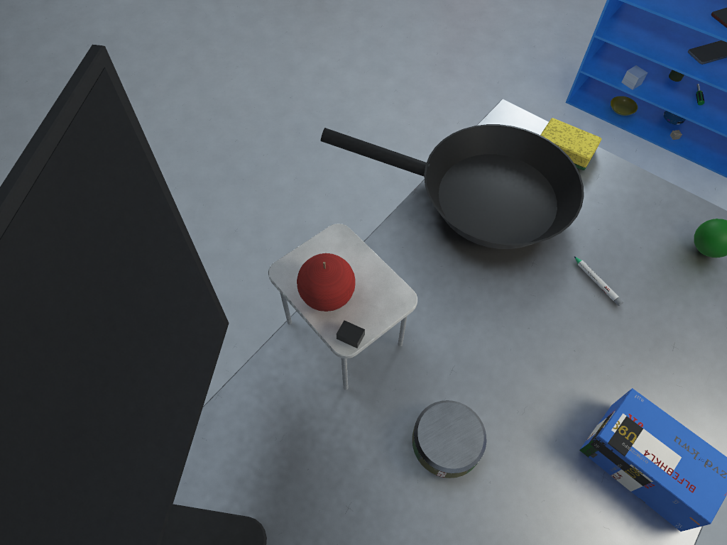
Point (445, 433) has a depth from the camera of 64.4 centimeters.
Behind the can near (449, 438), at a greater camera distance, sits the pan near (491, 182), by 24.6 centimeters.
The distance from the camera to the block near (350, 333) is 59.1 centimeters.
From the viewpoint of this photo, point (121, 402) is 40.2 centimeters away.
The distance from point (462, 211) to the pan near (491, 182) is 7.9 centimeters.
As the crow flies, the can near (449, 438) to the pen near (599, 282) is 33.0 centimeters.
